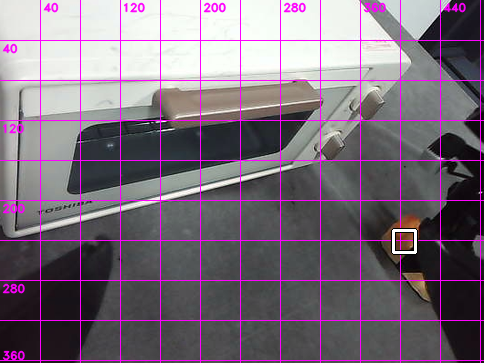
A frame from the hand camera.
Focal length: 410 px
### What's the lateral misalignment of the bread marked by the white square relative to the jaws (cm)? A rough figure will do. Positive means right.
+17

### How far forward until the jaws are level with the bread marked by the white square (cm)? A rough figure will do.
33

